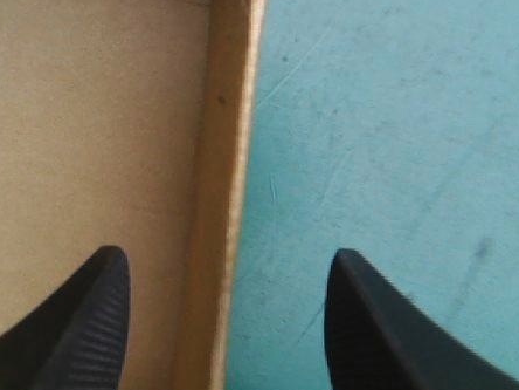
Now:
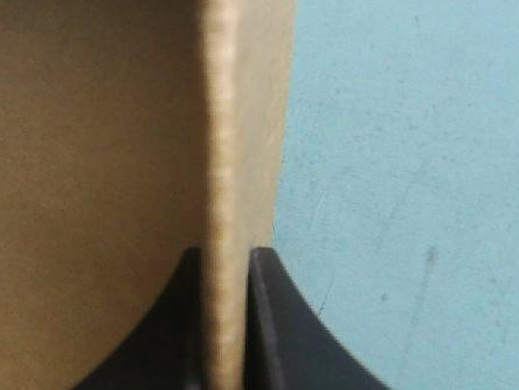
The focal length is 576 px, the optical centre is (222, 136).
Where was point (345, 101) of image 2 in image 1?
[395, 24]
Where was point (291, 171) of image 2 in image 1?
[305, 120]
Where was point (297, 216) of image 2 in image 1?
[306, 182]
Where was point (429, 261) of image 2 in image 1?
[479, 256]
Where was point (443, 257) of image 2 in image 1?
[499, 251]
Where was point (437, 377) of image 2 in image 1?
out of view
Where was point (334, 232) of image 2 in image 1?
[355, 207]
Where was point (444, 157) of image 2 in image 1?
out of view
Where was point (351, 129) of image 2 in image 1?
[398, 66]
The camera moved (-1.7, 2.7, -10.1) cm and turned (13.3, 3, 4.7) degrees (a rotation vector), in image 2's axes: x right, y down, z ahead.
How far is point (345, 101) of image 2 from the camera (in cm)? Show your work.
In image 1: (395, 24)
Lens distortion: small
Corrected for the turn = (395, 24) rotated by (-13.3, -3, -4.7) degrees = (355, 148)
Disparity in y = 148 - 101 = 47 px
Pixels from centre = 148 - 136 = 12 px
Depth = (focal length * move down - pixels from centre * move ahead) / disparity = (576 * 2.7 - 12 * (-10.1)) / 47 = (1555.2 - (-121.2)) / 47 = 1676.4 / 47 = 35.7 cm
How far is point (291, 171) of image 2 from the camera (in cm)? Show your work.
In image 1: (305, 120)
Lens distortion: small
Corrected for the turn = (305, 120) rotated by (-13.3, -3, -4.7) degrees = (280, 249)
Disparity in y = 249 - 171 = 78 px
Pixels from centre = 249 - 136 = 113 px
Depth = (focal length * move down - pixels from centre * move ahead) / disparity = (576 * 2.7 - 113 * (-10.1)) / 78 = (1555.2 - (-1141.3)) / 78 = 2696.5 / 78 = 34.6 cm
